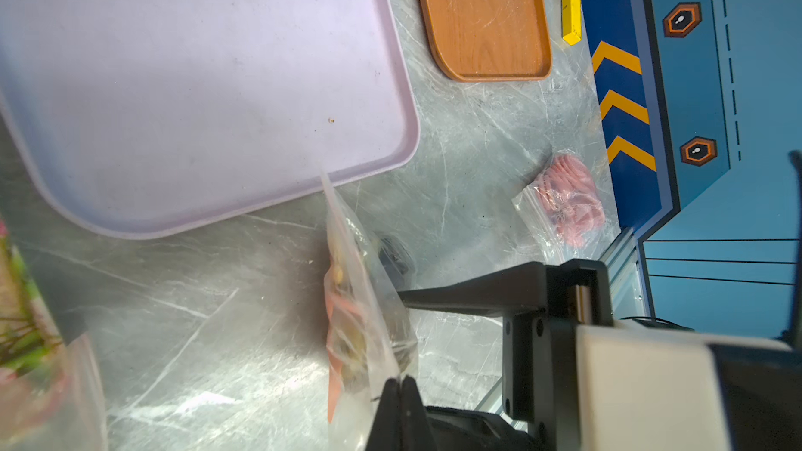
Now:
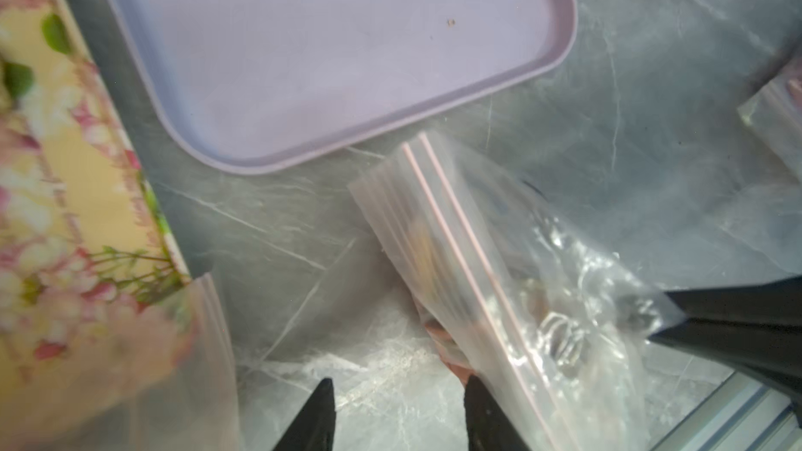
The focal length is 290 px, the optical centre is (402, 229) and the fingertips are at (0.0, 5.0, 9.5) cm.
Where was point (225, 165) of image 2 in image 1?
[106, 229]
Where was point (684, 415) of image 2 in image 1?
[479, 400]
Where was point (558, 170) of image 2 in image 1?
[406, 233]
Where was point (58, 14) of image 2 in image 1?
out of view
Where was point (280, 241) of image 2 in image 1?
[161, 294]
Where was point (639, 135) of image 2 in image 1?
[459, 210]
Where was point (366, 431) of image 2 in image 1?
out of view
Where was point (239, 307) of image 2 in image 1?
[111, 358]
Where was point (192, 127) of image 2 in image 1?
[70, 189]
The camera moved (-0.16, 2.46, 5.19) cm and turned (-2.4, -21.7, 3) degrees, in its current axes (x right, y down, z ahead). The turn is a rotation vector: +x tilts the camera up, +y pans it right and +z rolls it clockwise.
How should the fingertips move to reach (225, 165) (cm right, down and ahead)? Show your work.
Match in image 1: (106, 229)
Lens distortion: small
With the camera's turn undone = (106, 229) rotated by (2.4, 21.7, -3) degrees = (274, 228)
Disparity in y = 228 - 165 = 63 px
Pixels from centre = 228 - 229 = -1 px
Depth = (focal length × move down - pixels from centre × move ahead) / disparity = (290 × 2.46 - (-1) × 5.19) / 63 = (713.4 - (-5.19)) / 63 = 718.59 / 63 = 11.4 cm
Right of the camera = (x - centre x) × depth / focal length = (225 - 402) × 11.4 / 290 = -7.0 cm
Down from the camera = (y - centre y) × depth / focal length = (165 - 229) × 11.4 / 290 = -2.5 cm
From the fingertips = (right, down, depth) - fingertips = (-7.0, -2.5, 11.4) - (0.0, 5.0, 9.5) = (-7.0, -7.5, 1.9) cm
Is that point where the fingertips would close? no
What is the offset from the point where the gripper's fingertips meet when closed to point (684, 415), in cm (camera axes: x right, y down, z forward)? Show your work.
Match in image 1: (479, 400)
Lens distortion: small
With the camera's turn undone = (479, 400) rotated by (2.4, 21.7, -3) degrees = (624, 409)
Disparity in x = 624 - 684 = -60 px
Pixels from centre = 624 - 402 = 222 px
Depth = (focal length × move right - pixels from centre × move ahead) / disparity = (290 × (-0.16) - 222 × 5.19) / (-60) = (-46.4 - 1152.18) / (-60) = -1198.58 / (-60) = 20.0 cm
Right of the camera ≈ 19.5 cm
Down from the camera ≈ 12.1 cm
From the fingertips = (right, down, depth) - fingertips = (19.5, 12.1, 20.0) - (0.0, 5.0, 9.5) = (19.5, 7.1, 10.5) cm
Is that point where the fingertips would close? no
